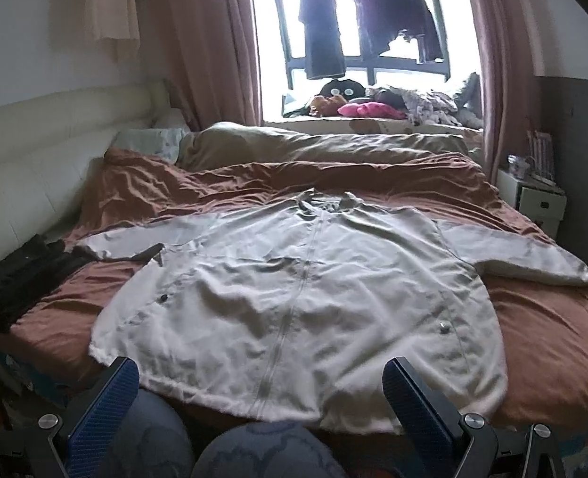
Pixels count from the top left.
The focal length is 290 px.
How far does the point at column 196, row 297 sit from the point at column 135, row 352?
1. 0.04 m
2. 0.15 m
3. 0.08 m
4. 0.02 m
2.
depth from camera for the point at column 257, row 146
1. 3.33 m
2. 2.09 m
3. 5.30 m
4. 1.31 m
4.
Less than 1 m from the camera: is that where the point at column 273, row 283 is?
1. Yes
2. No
1.
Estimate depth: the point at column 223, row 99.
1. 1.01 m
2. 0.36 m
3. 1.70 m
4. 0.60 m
3.
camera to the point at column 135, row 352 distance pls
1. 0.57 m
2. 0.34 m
2.
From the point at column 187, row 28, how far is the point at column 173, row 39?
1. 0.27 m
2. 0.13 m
2.
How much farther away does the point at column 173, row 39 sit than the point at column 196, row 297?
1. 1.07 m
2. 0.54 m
1.
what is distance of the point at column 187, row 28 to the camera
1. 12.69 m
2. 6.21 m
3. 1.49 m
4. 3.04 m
3.
